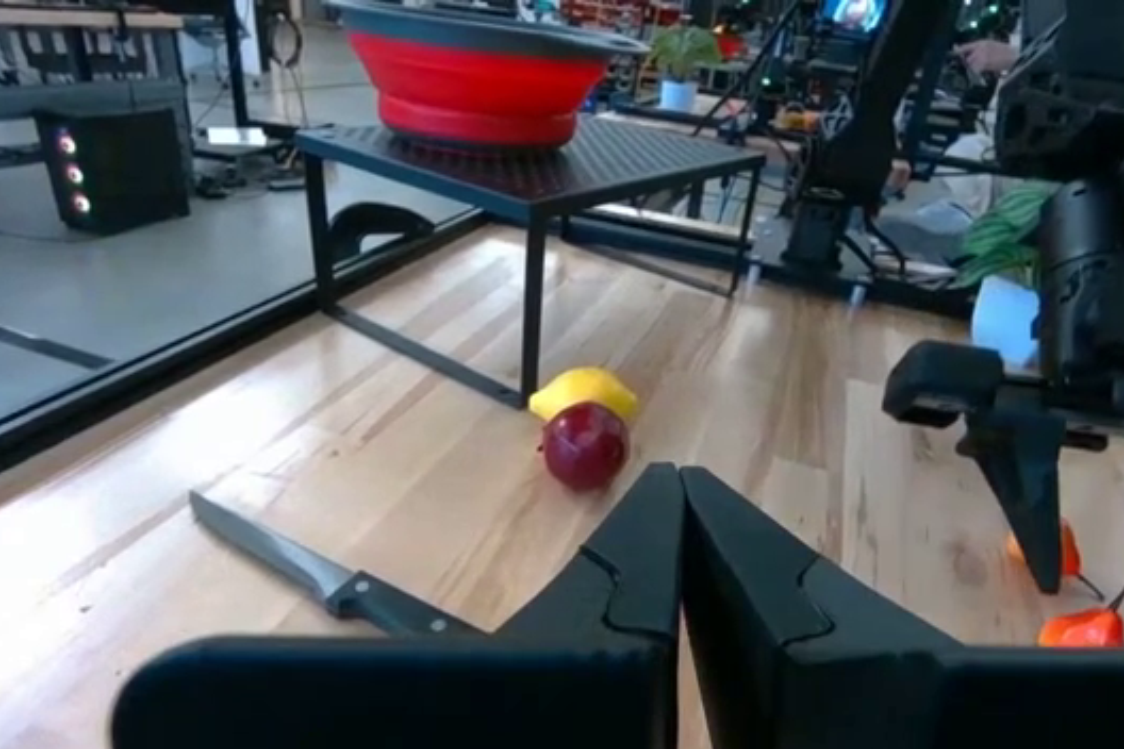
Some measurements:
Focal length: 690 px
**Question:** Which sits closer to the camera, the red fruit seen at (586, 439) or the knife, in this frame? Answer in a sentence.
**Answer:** Looking at the red fruit seen at (586, 439) and the knife, the camera sits closer to the knife.

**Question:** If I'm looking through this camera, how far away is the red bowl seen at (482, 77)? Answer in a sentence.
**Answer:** The camera sees the red bowl seen at (482, 77) at a depth of 42.1 centimetres.

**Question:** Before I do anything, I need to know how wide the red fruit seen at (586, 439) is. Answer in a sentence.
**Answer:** The red fruit seen at (586, 439) is roughly 4.6 centimetres across.

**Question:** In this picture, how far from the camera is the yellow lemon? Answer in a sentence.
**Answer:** Judging by eye, the yellow lemon is 41.9 centimetres from the camera.

